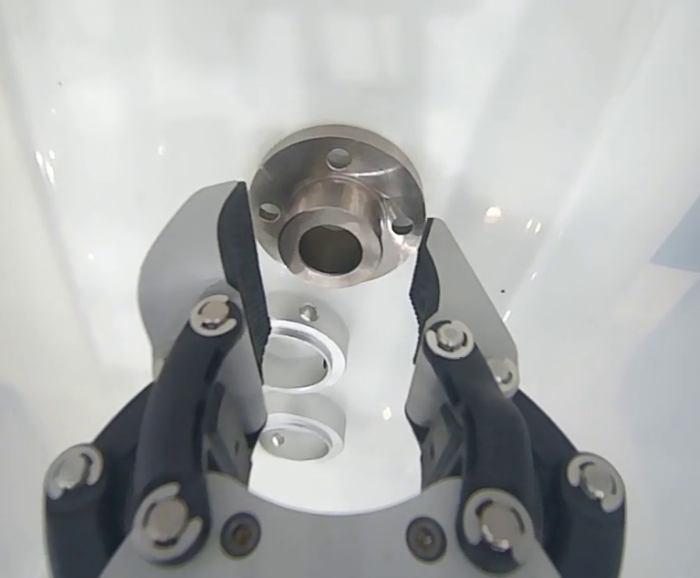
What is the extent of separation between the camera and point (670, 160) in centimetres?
12.1

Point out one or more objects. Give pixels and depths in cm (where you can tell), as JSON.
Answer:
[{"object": "steel flanged hub", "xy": [334, 208], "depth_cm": 11.7}, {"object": "clear plastic tray", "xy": [585, 45]}]

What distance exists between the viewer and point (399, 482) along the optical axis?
0.280 metres

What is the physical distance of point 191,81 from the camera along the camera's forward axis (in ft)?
0.378

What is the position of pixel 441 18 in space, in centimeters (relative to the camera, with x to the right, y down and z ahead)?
(2.3, -6.6, 10.0)

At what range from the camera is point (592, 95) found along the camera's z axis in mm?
110

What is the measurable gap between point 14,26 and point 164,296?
0.094 metres

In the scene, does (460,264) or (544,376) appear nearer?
(460,264)

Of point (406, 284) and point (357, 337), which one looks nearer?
point (406, 284)

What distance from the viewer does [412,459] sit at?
0.851 feet

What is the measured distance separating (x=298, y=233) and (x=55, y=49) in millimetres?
88

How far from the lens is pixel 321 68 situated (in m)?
0.110

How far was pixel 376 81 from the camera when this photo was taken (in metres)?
0.112

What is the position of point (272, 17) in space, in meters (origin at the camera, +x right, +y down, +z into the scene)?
(-0.020, -0.069, 0.102)

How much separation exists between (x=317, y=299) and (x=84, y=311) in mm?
109

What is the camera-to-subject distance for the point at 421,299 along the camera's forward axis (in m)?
0.111

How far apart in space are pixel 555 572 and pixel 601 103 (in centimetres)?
10.8

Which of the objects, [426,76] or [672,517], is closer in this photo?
[426,76]
